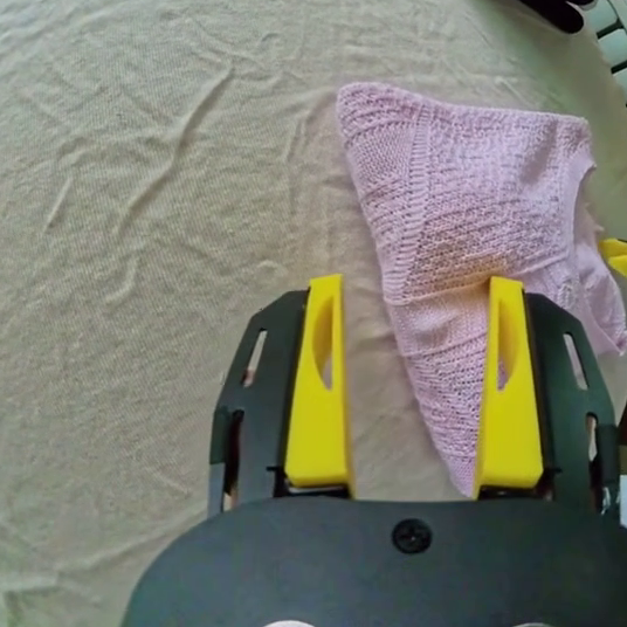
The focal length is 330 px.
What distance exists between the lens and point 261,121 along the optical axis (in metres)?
0.167

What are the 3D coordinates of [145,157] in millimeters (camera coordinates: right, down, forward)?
(-89, -73, 148)

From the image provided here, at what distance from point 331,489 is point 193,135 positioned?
169mm

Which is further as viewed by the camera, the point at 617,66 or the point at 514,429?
the point at 617,66

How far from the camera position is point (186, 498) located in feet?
0.496

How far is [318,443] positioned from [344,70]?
21.8 centimetres

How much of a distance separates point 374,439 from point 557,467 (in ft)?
0.425

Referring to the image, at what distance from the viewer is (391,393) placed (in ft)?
0.598

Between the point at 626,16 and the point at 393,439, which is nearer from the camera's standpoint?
the point at 393,439

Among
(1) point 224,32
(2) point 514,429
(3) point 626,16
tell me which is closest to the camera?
(2) point 514,429

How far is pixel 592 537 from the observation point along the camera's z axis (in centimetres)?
3.6

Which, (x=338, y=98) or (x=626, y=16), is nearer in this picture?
(x=338, y=98)

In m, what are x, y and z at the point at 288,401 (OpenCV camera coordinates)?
(-0.007, 0.022, 0.083)

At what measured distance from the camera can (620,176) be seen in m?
0.322

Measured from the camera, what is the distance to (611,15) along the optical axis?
398 millimetres

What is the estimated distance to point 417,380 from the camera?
6.89 inches

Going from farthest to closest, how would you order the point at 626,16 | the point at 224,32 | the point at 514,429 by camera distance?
the point at 626,16 → the point at 224,32 → the point at 514,429

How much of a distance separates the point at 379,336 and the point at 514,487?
0.129 m

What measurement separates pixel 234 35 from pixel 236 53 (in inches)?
0.59

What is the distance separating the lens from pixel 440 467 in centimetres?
19.2

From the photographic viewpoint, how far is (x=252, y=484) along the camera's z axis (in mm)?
69

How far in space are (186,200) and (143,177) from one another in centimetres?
2.6

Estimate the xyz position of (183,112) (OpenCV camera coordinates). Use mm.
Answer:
(-76, -100, 153)
